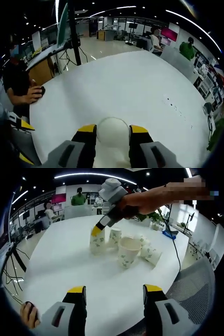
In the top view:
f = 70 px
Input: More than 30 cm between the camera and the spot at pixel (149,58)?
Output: yes
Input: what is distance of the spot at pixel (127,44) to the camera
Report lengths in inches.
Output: Maybe 142.9 in.
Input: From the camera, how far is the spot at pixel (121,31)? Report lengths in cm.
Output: Its depth is about 383.8 cm.
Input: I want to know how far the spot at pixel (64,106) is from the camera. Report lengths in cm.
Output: The depth is 22.8 cm.
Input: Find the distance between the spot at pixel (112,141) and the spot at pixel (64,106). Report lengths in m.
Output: Best guess: 0.206 m.
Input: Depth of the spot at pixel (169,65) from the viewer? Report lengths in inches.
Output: It's 22.9 in away.
